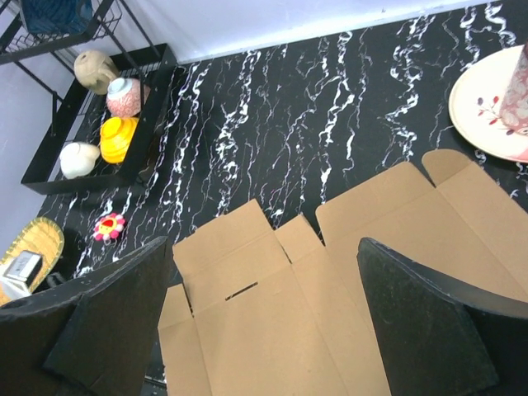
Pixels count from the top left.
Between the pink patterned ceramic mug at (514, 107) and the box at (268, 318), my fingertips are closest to the box.
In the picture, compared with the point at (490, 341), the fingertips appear higher.
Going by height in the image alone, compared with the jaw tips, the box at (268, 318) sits lower.
